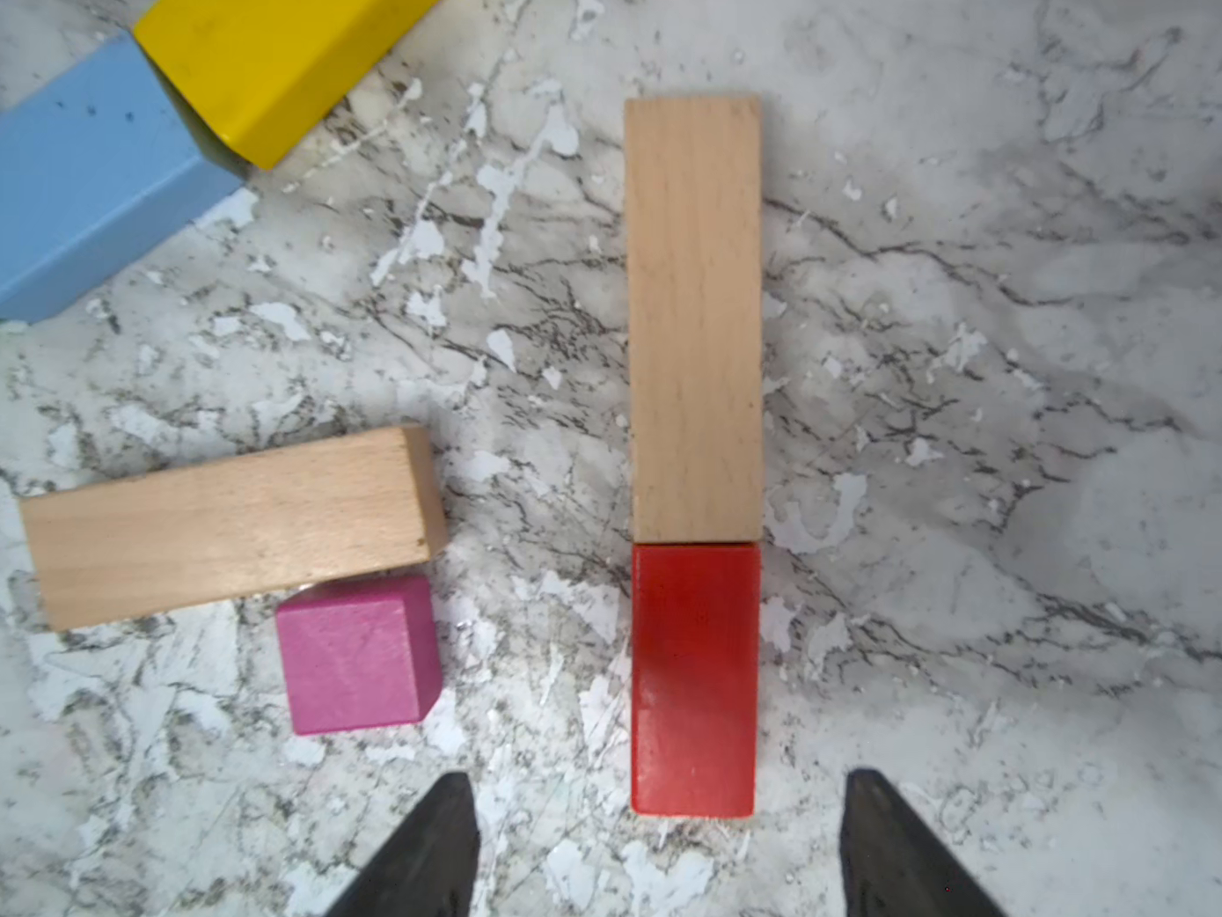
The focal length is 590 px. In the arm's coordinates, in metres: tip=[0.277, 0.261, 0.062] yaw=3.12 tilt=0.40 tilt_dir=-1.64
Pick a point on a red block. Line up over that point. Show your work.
Red block: at (694, 582)
Spot straight below the gripper: (642, 697)
Offset right in the picture ≈ 0.011 m
Offset up in the picture ≈ 0.026 m
Picture right, in the arm's axes = (cos(yaw), sin(yaw)) = (cos(3.12), sin(3.12)) = (-1.000, 0.022)
Picture up, in the arm's axes = (-sin(yaw), cos(yaw)) = (-0.022, -1.000)
Move = offset right × picture right + offset up × picture up = 0.011 × (-1.000, 0.022) + 0.026 × (-0.022, -1.000) = (-0.012, -0.026) m
Target = tip + move = (0.277, 0.261) + (-0.012, -0.026) = (0.265, 0.235) m
Length of the move = √((-0.012)² + (-0.026)²) = 0.029 m
Already lined up (within 0.02 m)? 0.029 ≥ 0.02, so no
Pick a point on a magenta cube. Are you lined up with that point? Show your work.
Magenta cube: at (360, 644)
Spot straight below the gripper: (642, 697)
Offset right in the picture ≈ -0.064 m
Offset up in the picture ≈ 0.012 m
Picture right, in the arm's axes = (cos(yaw), sin(yaw)) = (cos(3.12), sin(3.12)) = (-1.000, 0.022)
Picture up, in the arm's axes = (-sin(yaw), cos(yaw)) = (-0.022, -1.000)
Move = offset right × picture right + offset up × picture up = -0.064 × (-1.000, 0.022) + 0.012 × (-0.022, -1.000) = (0.064, -0.013) m
Target = tip + move = (0.277, 0.261) + (0.064, -0.013) = (0.341, 0.248) m
Length of the move = √(0.064² + (-0.013)²) = 0.065 m
Lined up (within 0.02 m)? 0.065 ≥ 0.02, so no
